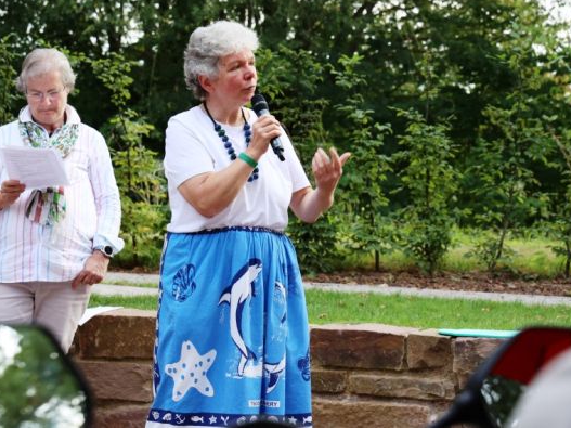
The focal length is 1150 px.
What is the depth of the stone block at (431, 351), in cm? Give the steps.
Edges: (405, 351), (451, 351)
True size: about 21.5 cm
Apparent size = 451 - 405 = 46 px
Distance from the camera = focal length * true size / apparent size = 1150 * 21.5 / 46 = 537.5 cm
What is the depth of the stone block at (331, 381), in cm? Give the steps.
Edges: (311, 381), (346, 381)
True size: about 16.6 cm
Apparent size = 346 - 311 = 35 px
Distance from the camera = focal length * true size / apparent size = 1150 * 16.6 / 35 = 545.4 cm
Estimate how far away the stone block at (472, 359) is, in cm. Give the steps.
Edges: (502, 340), (455, 390)
True size: about 31.8 cm
Apparent size = sqrt((502 - 455)^2 + (390 - 340)^2) = 69 px
Distance from the camera = focal length * true size / apparent size = 1150 * 31.8 / 69 = 530.0 cm
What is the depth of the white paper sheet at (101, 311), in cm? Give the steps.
Edges: (78, 325), (121, 306)
True size: about 22.7 cm
Apparent size = sqrt((121 - 78)^2 + (325 - 306)^2) = 47 px
Distance from the camera = focal length * true size / apparent size = 1150 * 22.7 / 47 = 555.4 cm
